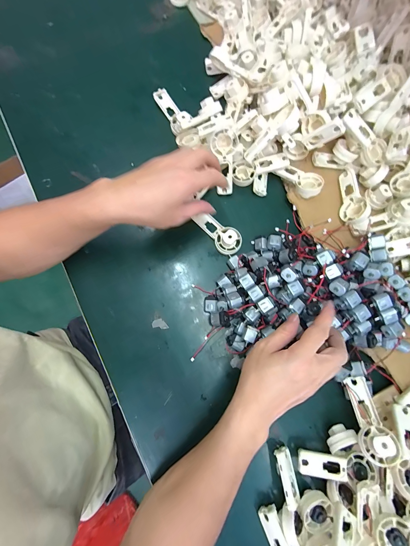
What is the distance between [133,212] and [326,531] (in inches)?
16.65

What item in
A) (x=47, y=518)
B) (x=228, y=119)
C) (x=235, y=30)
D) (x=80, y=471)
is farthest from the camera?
(x=235, y=30)

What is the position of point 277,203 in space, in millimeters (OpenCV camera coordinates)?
(121, -116, 411)

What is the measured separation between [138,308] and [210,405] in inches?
6.60

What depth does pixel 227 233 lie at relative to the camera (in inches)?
14.27

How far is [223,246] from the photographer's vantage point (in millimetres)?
374

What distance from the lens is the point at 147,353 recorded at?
342mm

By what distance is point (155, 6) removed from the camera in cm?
48.5

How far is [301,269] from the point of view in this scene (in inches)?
13.51

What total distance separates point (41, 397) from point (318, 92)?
0.542 meters

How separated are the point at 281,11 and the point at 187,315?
57.2 centimetres

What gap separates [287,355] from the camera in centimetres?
26.6

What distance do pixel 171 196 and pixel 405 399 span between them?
1.282 ft

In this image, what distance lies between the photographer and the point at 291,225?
40.2cm

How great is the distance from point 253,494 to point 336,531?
0.095 m

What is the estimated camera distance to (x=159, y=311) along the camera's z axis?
0.357 metres

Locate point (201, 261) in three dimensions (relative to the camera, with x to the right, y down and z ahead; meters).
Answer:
(-0.006, -0.018, 0.379)

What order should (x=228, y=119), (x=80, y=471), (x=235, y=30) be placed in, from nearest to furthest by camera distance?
1. (x=80, y=471)
2. (x=228, y=119)
3. (x=235, y=30)

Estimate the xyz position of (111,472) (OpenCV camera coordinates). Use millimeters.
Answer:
(-152, 325, 400)

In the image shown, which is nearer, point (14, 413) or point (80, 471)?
point (14, 413)

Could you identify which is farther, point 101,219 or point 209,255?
point 209,255

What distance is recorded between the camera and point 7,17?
458 millimetres

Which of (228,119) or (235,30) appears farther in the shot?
(235,30)
